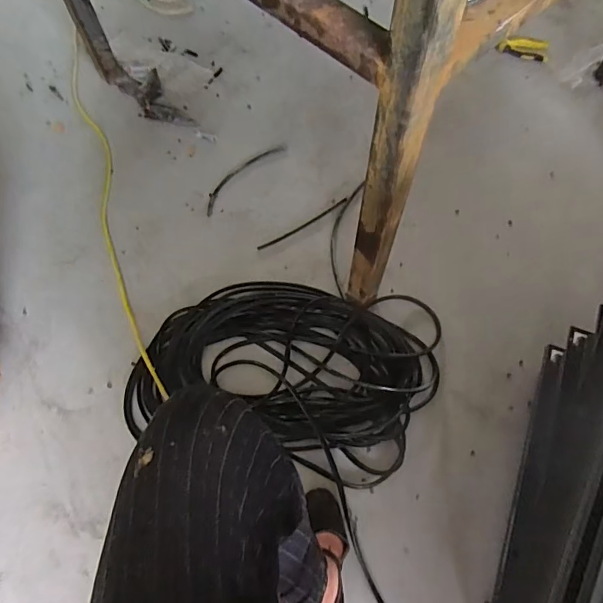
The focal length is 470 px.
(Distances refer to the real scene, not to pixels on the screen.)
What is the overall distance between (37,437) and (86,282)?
0.324m

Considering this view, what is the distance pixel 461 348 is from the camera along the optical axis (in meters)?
0.925

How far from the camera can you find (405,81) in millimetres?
467

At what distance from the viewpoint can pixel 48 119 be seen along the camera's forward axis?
1.190m

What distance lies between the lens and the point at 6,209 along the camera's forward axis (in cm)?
106.7

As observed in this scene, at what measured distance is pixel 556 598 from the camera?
0.331 m

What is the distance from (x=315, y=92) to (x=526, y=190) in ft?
1.948

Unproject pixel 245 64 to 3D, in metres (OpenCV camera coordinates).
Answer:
(-0.152, -0.644, 1.260)

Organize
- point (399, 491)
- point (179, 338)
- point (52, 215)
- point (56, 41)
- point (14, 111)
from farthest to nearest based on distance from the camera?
point (56, 41)
point (14, 111)
point (52, 215)
point (179, 338)
point (399, 491)

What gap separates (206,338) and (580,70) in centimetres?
117.1

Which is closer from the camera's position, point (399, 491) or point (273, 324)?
point (399, 491)

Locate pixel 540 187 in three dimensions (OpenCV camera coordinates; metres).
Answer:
(0.559, -0.267, 1.086)

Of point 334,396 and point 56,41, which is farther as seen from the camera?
point 56,41

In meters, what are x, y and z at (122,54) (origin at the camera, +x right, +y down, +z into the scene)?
(-0.497, -0.685, 1.290)

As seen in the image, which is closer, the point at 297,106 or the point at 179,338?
the point at 179,338

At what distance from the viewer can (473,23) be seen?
19.68 inches

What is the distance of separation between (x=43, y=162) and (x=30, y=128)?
117 mm

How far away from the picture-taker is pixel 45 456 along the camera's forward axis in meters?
0.867

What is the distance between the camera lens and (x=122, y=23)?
1341mm

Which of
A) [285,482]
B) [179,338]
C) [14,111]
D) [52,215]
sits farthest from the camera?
[14,111]

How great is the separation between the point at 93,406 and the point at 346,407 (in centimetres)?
48.8

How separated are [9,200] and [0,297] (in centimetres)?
24.1

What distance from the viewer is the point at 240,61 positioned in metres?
1.263
